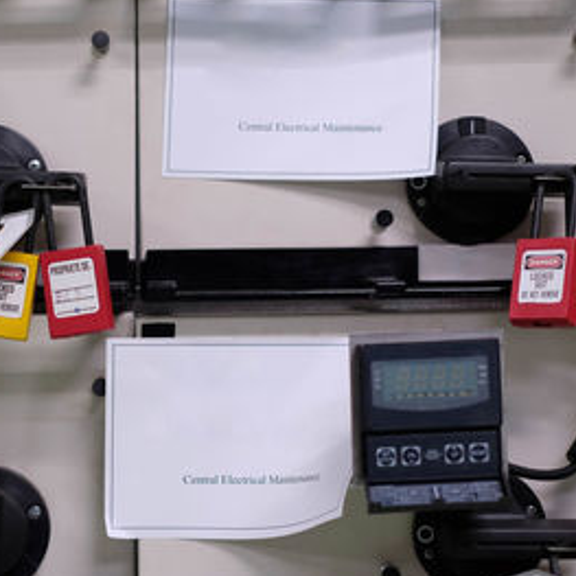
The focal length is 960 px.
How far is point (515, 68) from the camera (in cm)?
55.4
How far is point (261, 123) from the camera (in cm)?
55.3
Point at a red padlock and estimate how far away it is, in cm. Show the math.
Location: (75, 279)
Edges: (73, 178), (79, 333)
Apparent size = √((79 − 73)² + (333 − 178)²) = 155 px
True size ≈ 8.5 cm
Depth = focal length × true size ÷ apparent size = 960 × 8.5 ÷ 155 = 52.6 cm
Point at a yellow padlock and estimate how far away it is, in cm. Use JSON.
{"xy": [5, 298], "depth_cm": 52.5}
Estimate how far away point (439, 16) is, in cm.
55.5
